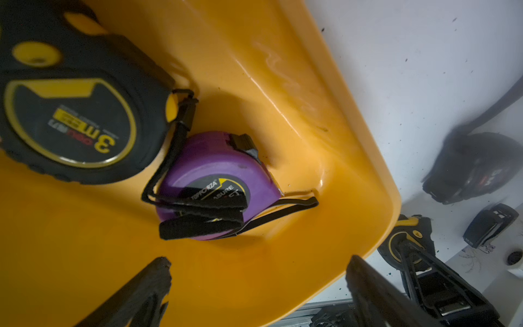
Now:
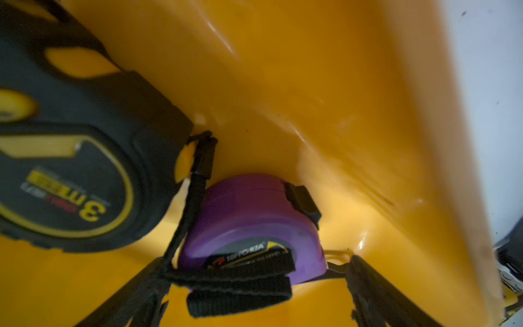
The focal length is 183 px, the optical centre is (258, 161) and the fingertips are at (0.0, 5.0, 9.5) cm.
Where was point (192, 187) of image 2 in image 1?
[176, 133]
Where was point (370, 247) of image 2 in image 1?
[327, 184]
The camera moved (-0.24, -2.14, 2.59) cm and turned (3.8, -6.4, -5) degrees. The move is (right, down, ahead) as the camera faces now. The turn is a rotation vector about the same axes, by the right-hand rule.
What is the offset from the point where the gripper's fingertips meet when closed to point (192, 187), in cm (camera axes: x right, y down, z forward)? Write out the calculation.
Same point in image 1: (176, 133)
Lens distortion: small, but non-square pixels can throw off triangulation
Depth ≈ 7.8 cm
Right of the camera = (x - centre x) × depth / focal length = (192 - 258) × 7.8 / 183 = -2.8 cm
Down from the camera = (y - centre y) × depth / focal length = (187 - 161) × 7.8 / 183 = 1.1 cm
From the fingertips = (right, down, depth) - fingertips = (-2.8, 1.1, 7.8) - (0.0, 5.0, 9.5) = (-2.8, -3.9, -1.7) cm
If I closed now, would that point be between the fingertips? no
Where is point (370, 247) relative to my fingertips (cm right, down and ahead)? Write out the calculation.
Same point in image 1: (327, 184)
Lens distortion: small, but non-square pixels can throw off triangulation
Depth ≈ 13.8 cm
Right of the camera ≈ 8.4 cm
Down from the camera ≈ 6.1 cm
From the fingertips = (right, down, depth) - fingertips = (8.4, 6.1, 13.8) - (0.0, 5.0, 9.5) = (8.4, 1.1, 4.3) cm
If I closed now, would that point be between the fingertips? no
